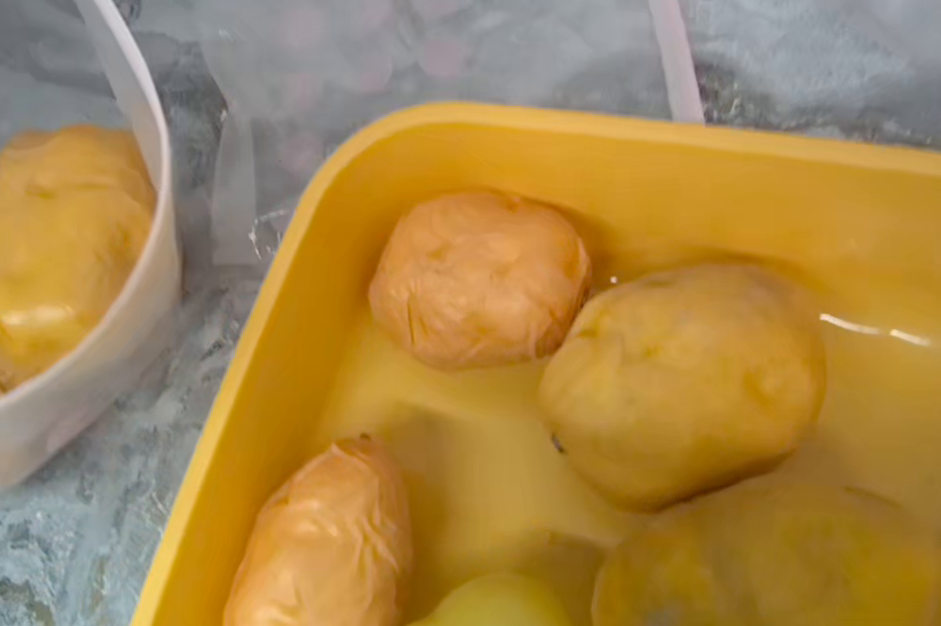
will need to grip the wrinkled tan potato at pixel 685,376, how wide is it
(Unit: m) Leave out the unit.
0.087

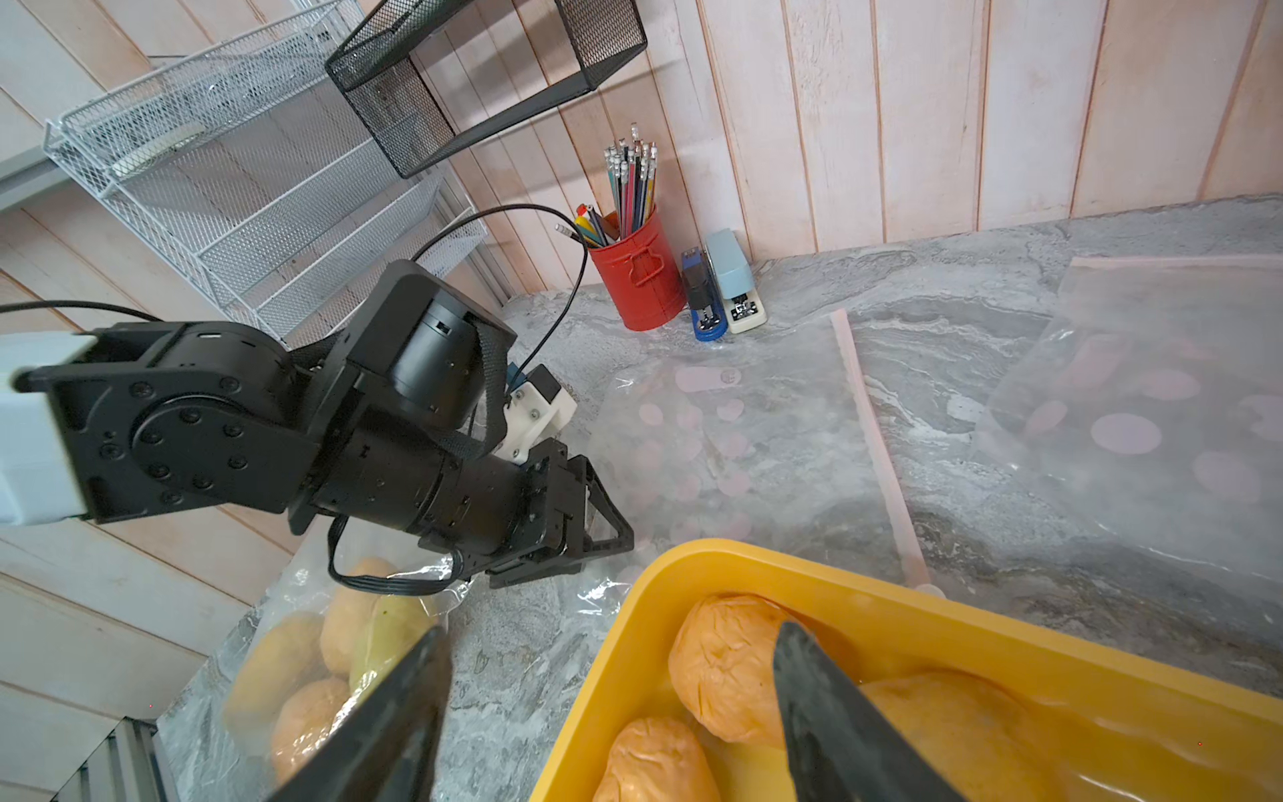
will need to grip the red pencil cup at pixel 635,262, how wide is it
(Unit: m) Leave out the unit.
0.088

